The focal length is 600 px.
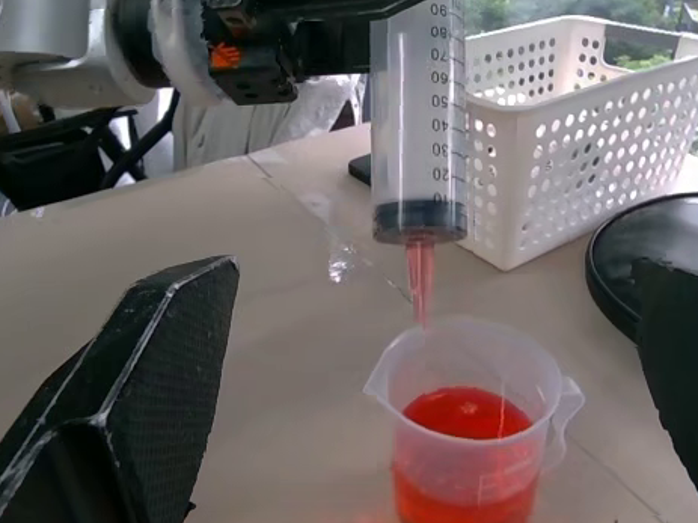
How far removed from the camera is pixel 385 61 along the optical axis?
20.4 centimetres

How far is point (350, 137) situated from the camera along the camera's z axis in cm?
69.4

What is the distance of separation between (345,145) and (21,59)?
1.480 feet

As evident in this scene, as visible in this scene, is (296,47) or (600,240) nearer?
(296,47)

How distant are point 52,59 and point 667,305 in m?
0.26

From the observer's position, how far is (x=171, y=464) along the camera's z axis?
0.07 meters

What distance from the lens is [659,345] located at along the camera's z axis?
90mm

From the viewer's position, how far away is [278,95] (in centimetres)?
24.7

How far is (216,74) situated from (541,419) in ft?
0.61

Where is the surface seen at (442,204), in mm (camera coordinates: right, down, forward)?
(33, -20, 207)

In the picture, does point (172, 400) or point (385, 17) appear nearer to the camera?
point (172, 400)

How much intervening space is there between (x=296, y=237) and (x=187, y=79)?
0.828ft

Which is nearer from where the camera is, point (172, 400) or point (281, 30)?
point (172, 400)

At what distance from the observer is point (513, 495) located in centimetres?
22.9

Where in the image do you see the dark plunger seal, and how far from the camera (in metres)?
[418, 214], 0.206 metres

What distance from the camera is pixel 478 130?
0.37 metres

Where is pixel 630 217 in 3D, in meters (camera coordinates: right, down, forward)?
(0.219, -0.034, 0.451)

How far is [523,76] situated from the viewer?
52.9 cm
